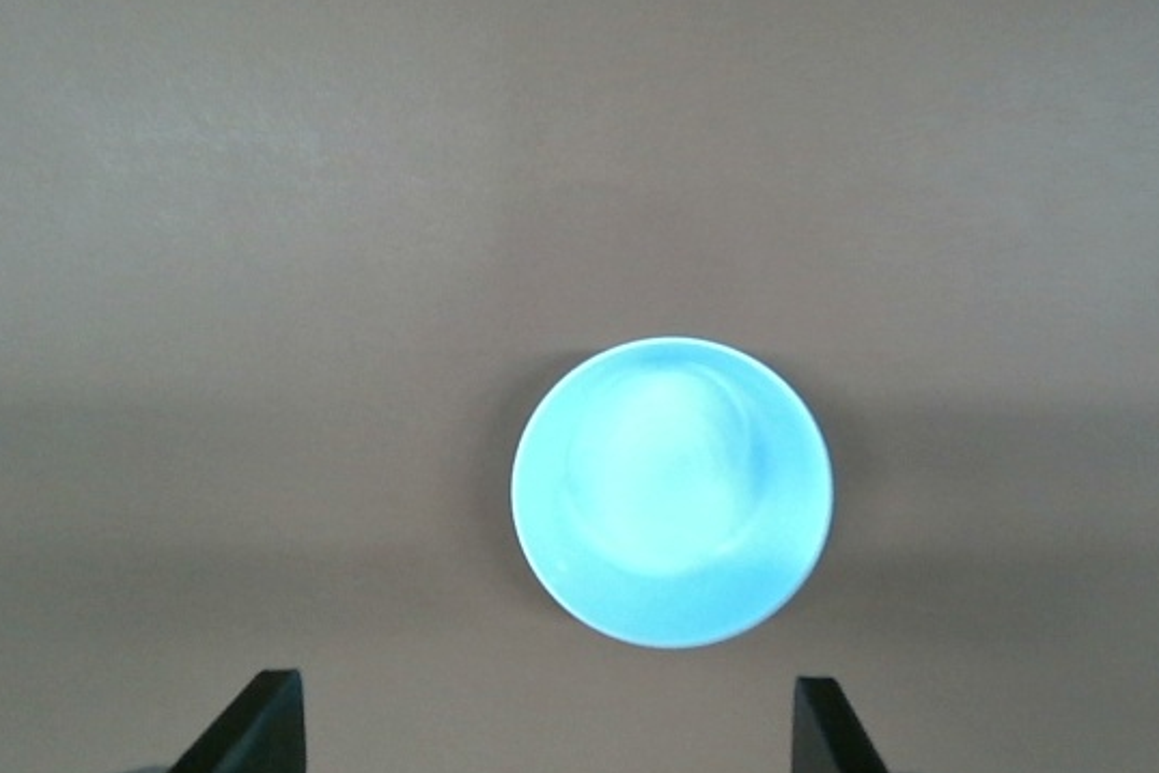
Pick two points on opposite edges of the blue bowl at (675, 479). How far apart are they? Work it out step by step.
Physical span ≈ 12.2 cm
Edges: (511, 493), (832, 493)
Span in pixels = 832 - 511 = 321 px
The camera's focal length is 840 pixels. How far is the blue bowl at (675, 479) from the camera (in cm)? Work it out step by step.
Depth = focal length × physical span / span in pixels = 840 × 12.2 / 321 = 31.9 cm
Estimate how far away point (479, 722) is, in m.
0.375
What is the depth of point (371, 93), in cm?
33.5
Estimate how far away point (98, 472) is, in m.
0.361
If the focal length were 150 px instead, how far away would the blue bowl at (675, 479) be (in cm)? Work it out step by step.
Depth = focal length × physical span / span in pixels = 150 × 12.2 / 321 = 5.7 cm
